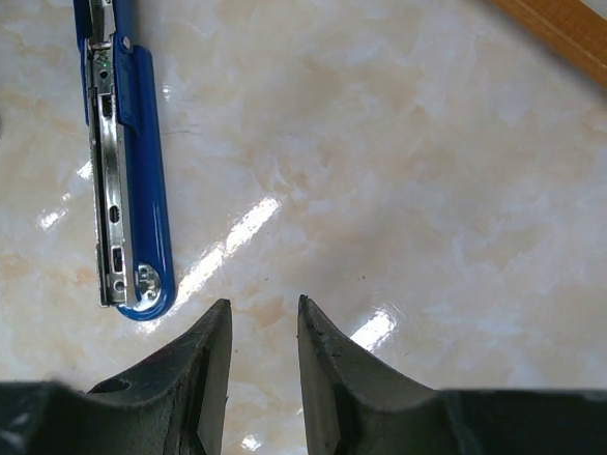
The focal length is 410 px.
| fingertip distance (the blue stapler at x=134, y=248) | 100 millimeters |
